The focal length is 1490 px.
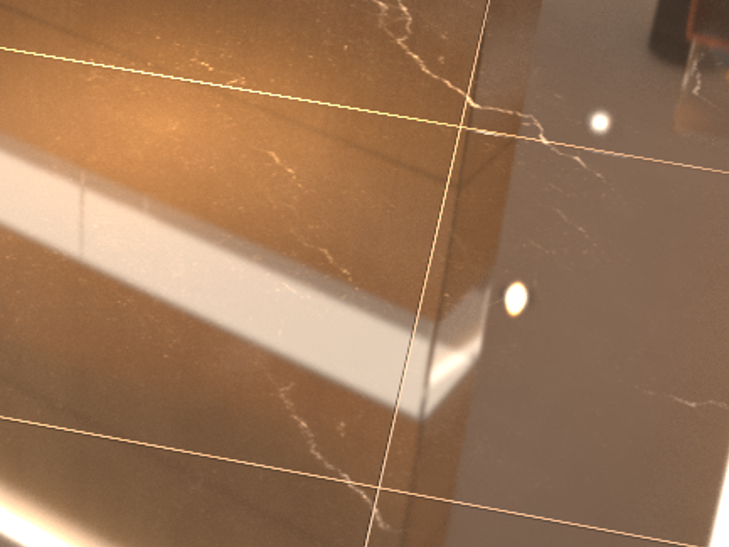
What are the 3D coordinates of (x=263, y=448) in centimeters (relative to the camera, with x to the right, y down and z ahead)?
(-14, 24, 208)

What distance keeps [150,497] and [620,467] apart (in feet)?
2.13

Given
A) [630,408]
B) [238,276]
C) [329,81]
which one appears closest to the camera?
[630,408]

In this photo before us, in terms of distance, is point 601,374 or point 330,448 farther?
point 601,374

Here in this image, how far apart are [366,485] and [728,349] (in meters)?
0.68

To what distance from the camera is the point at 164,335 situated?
225 centimetres

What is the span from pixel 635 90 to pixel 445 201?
2.09 ft

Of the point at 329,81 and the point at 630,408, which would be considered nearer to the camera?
the point at 630,408

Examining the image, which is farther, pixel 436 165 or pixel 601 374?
pixel 436 165

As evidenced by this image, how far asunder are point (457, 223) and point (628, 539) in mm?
743

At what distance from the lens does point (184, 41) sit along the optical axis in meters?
3.02

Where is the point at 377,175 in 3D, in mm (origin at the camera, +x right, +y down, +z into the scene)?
(24, -175, 2674)

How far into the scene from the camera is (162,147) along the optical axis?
268 centimetres

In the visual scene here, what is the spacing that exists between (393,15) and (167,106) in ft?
2.11

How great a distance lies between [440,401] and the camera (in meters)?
2.19

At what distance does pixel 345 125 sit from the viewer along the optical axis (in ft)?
9.21

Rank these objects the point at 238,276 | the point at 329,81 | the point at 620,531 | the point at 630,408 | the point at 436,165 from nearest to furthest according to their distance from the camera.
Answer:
the point at 620,531 → the point at 630,408 → the point at 238,276 → the point at 436,165 → the point at 329,81

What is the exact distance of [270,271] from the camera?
2.41m

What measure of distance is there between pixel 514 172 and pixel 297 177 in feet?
1.33

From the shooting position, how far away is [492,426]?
7.09 feet

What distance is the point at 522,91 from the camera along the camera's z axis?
2.99m

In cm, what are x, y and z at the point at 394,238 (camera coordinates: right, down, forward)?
(5, -6, 252)

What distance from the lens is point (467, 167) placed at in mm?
2729
